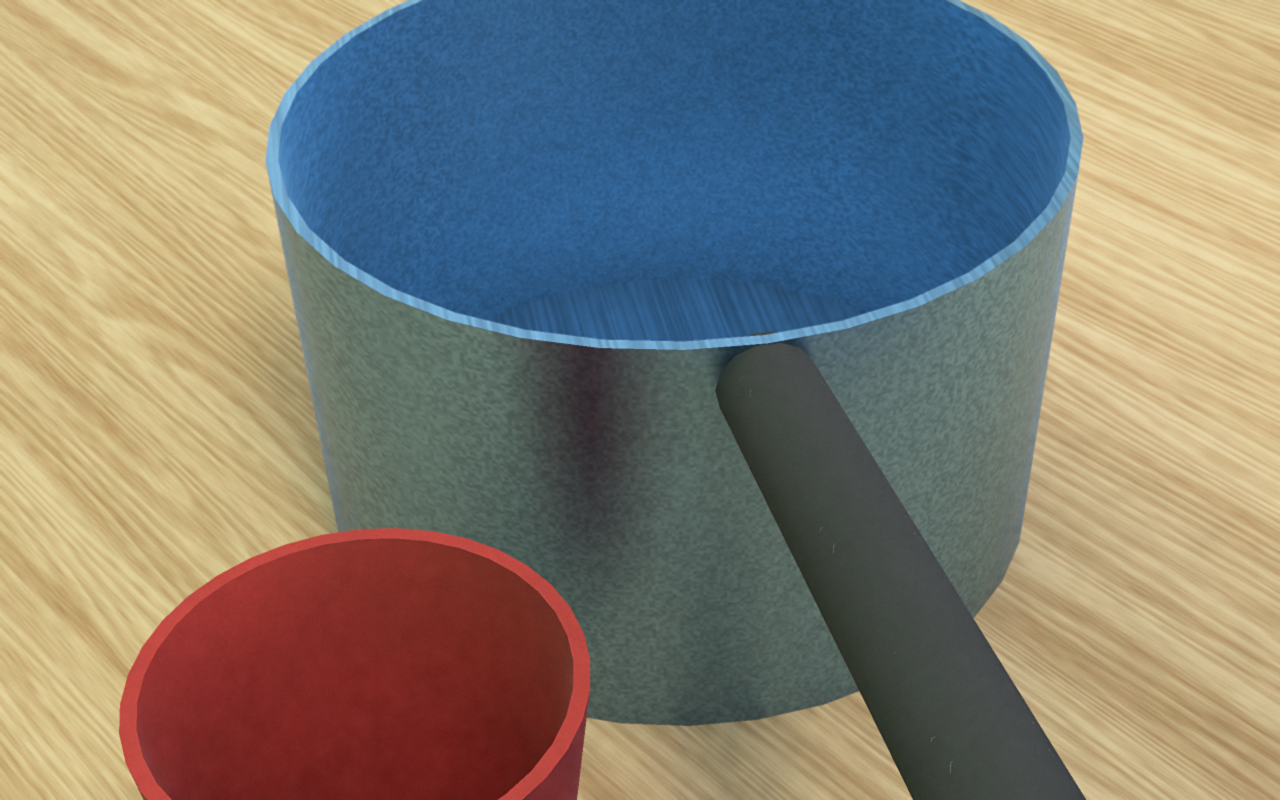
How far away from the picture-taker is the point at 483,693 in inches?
15.19

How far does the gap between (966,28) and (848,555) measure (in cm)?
23.9

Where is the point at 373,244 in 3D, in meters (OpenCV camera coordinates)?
(-0.076, -0.044, 0.548)

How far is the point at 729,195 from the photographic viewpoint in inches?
23.55

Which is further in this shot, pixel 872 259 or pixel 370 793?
pixel 872 259

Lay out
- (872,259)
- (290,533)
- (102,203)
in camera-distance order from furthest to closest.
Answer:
(102,203) → (872,259) → (290,533)

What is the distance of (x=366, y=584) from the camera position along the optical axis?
0.379 metres

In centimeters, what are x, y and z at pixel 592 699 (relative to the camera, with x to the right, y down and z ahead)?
(-1.2, 7.3, 46.7)

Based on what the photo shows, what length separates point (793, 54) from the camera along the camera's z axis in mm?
564

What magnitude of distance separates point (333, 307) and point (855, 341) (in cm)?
12.0

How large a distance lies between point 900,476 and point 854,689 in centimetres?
6.7

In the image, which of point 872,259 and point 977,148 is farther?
point 872,259

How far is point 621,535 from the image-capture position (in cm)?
43.0

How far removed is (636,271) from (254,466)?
0.459 ft

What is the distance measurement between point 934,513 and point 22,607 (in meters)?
0.241

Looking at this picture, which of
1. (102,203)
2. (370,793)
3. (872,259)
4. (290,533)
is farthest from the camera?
(102,203)

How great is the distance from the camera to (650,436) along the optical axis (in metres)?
0.412

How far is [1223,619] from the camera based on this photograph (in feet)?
1.617

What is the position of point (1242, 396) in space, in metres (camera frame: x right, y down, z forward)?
(0.178, -0.001, 0.567)

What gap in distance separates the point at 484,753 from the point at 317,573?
0.174 ft

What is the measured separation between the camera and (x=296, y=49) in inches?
30.06

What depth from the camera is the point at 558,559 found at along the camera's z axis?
1.442ft
